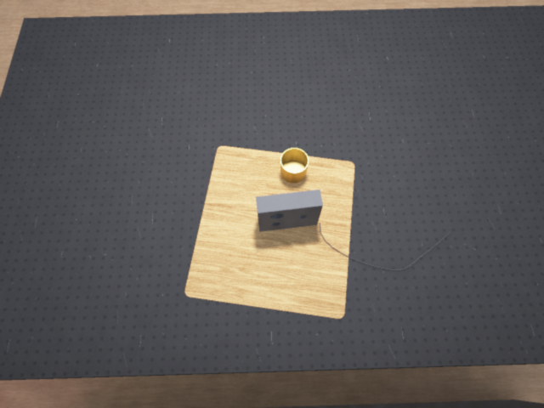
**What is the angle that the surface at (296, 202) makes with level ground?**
0°

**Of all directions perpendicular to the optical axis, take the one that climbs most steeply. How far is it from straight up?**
67°

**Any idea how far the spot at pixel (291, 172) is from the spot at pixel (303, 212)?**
14 centimeters

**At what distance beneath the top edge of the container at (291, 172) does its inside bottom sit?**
6 centimeters

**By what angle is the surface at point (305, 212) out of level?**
88°

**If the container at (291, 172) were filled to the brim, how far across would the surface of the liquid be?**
7 centimeters

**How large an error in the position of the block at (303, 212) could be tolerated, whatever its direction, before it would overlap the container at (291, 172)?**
9 centimeters

